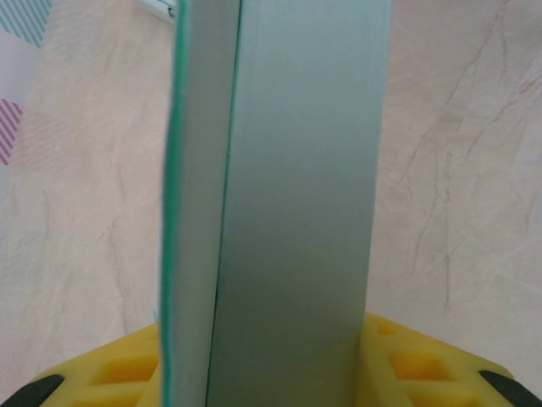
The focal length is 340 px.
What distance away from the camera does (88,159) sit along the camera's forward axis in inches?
14.07

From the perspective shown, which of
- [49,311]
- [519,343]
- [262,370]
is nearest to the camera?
[262,370]

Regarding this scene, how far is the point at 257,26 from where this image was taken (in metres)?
0.069

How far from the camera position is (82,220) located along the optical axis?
0.345 metres

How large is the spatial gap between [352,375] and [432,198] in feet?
0.464

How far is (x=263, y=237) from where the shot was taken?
0.070 meters

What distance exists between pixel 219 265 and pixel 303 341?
0.024 meters

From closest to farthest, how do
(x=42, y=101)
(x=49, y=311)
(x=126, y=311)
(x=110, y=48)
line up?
(x=126, y=311)
(x=49, y=311)
(x=110, y=48)
(x=42, y=101)

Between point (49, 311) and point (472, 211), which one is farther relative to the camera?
point (49, 311)

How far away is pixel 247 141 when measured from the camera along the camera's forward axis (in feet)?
0.226

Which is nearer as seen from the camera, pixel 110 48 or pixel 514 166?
pixel 514 166

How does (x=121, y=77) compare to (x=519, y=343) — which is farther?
(x=121, y=77)

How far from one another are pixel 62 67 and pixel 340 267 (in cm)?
48.5

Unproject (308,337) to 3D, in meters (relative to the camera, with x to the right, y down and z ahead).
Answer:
(0.008, 0.028, 0.072)

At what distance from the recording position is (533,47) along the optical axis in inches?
6.61

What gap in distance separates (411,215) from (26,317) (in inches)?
16.22

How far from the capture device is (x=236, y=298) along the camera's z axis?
6.9cm

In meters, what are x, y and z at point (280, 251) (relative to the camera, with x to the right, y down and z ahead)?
(0.002, 0.010, 0.070)

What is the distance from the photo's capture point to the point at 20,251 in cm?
40.3

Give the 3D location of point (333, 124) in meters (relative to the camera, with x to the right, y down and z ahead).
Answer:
(0.013, -0.017, 0.072)

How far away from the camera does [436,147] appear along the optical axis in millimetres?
183

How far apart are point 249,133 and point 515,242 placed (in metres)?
0.151

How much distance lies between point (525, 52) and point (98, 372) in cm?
21.7
